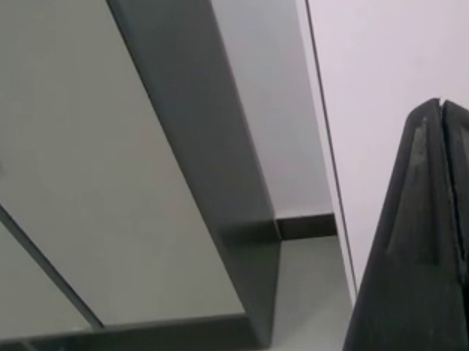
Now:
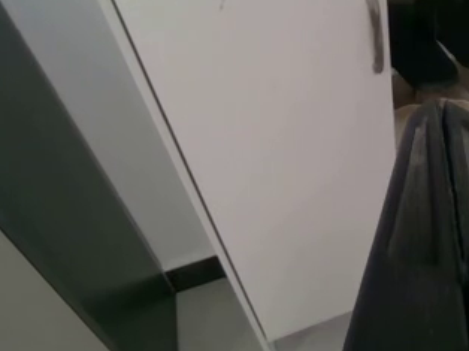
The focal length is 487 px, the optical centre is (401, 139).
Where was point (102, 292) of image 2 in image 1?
[230, 222]
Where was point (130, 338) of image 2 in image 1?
[244, 269]
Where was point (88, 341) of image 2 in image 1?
[213, 262]
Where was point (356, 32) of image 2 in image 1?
out of view
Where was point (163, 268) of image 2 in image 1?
[275, 215]
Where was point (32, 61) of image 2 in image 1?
[209, 11]
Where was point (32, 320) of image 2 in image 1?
[175, 232]
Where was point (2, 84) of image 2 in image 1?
[187, 26]
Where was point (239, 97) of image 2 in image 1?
[387, 67]
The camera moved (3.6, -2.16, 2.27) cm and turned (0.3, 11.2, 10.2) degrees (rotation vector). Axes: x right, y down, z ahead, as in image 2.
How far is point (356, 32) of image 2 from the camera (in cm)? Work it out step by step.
Match in image 1: out of view, so can't triangulate
Depth by eye ~ 52.3 cm
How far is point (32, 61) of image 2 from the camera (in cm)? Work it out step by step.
Match in image 1: (209, 11)
Lens distortion: too large to triangulate
Depth by eye ~ 67.4 cm
